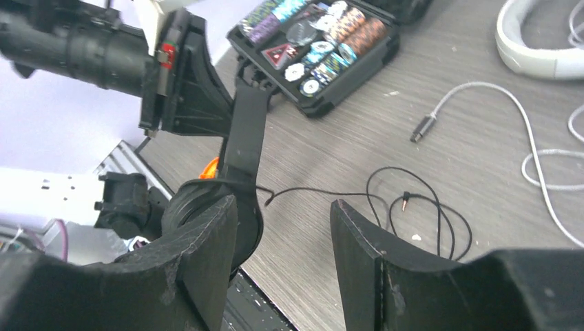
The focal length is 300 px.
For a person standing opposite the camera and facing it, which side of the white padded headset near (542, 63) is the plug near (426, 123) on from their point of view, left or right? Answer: Right.
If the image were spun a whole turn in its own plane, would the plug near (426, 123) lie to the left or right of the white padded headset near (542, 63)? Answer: Left.
